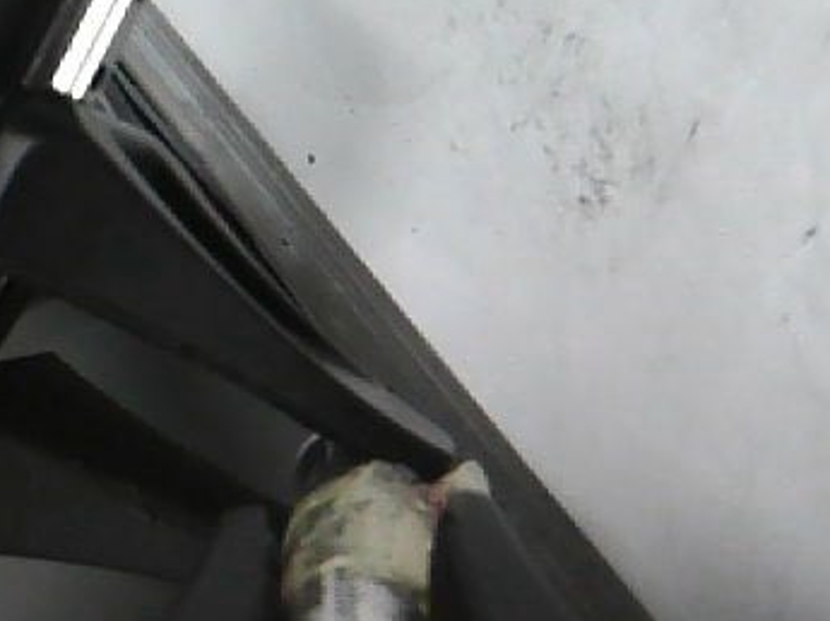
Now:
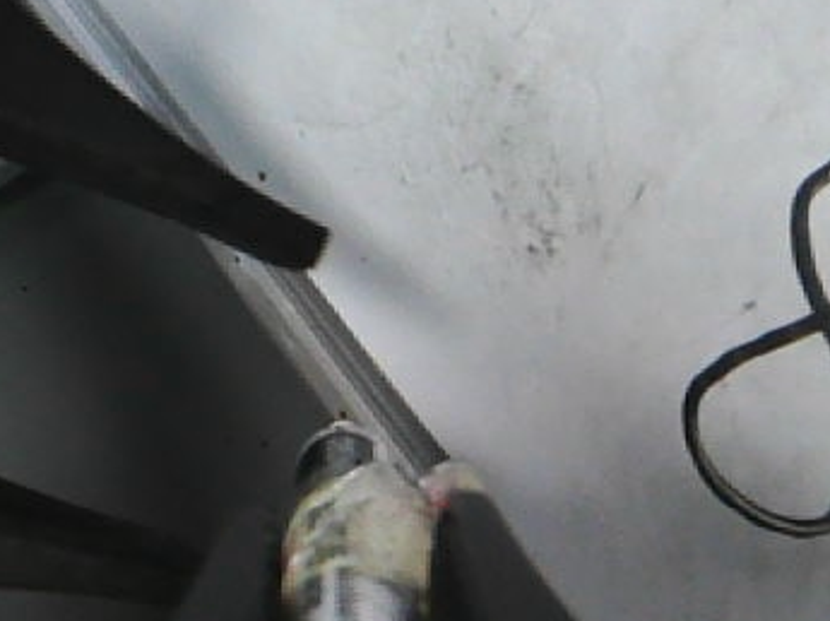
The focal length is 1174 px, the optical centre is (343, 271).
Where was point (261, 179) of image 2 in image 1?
[309, 162]
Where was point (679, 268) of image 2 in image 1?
[735, 202]
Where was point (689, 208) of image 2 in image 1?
[744, 138]
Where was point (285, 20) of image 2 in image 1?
[338, 1]
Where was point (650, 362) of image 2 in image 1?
[708, 304]
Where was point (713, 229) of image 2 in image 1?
[769, 158]
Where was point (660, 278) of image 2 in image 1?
[715, 214]
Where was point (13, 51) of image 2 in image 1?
moved
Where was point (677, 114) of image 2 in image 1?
[730, 44]
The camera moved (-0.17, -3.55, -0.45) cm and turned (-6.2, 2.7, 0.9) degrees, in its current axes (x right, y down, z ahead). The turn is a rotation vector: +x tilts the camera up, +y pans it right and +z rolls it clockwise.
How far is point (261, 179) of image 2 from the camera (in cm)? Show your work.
Same point in image 1: (309, 162)
Lens distortion: small
Corrected for the turn = (309, 162) rotated by (6.2, -2.7, -0.9) degrees = (250, 33)
Disparity in y = 33 - 179 = -146 px
Pixels from centre = 33 - 271 = -238 px
Depth = (focal length × move down - pixels from centre × move ahead) / disparity = (1174 × (-3.55) - (-238) × (-0.45)) / (-146) = (-4167.7 - 107.1) / (-146) = -4274.8 / (-146) = 29.3 cm
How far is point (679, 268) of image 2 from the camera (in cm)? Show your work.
Same point in image 1: (735, 202)
Lens distortion: small
Corrected for the turn = (735, 202) rotated by (6.2, -2.7, -0.9) degrees = (677, 69)
Disparity in y = 69 - 268 = -199 px
Pixels from centre = 69 - 271 = -202 px
Depth = (focal length × move down - pixels from centre × move ahead) / disparity = (1174 × (-3.55) - (-202) × (-0.45)) / (-199) = (-4167.7 - 90.9) / (-199) = -4258.6 / (-199) = 21.4 cm
